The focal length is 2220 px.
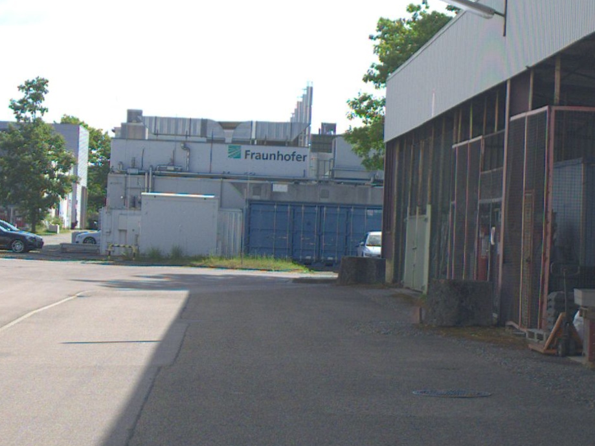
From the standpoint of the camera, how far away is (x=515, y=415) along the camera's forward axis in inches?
732

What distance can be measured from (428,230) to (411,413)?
37.2 metres

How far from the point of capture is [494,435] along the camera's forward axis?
16542 millimetres

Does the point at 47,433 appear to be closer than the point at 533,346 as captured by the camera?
Yes

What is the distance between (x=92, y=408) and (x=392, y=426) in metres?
2.54

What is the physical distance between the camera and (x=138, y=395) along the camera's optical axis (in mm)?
19501

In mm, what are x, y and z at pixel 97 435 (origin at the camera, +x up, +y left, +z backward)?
(-1506, 1420, -15704)

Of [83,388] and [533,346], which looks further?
[533,346]

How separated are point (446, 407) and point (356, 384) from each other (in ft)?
7.26

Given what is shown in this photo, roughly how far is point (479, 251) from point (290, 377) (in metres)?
22.2

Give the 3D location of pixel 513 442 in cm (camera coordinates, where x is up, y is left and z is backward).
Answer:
(-157, -156, -1608)

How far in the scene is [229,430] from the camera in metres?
16.4

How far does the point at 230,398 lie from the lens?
19.2 metres

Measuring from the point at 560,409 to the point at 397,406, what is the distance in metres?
1.48

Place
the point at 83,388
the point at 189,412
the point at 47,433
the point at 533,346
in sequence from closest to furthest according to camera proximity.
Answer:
the point at 47,433 → the point at 189,412 → the point at 83,388 → the point at 533,346

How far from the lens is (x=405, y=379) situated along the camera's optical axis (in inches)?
889

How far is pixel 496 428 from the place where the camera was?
17129 mm

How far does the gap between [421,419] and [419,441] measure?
1.62 m

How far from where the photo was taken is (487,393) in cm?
2071

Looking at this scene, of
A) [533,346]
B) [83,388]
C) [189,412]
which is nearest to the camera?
[189,412]

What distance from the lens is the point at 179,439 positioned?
51.1 feet

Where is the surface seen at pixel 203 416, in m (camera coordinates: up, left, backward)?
(-1.53, 0.74, -17.58)
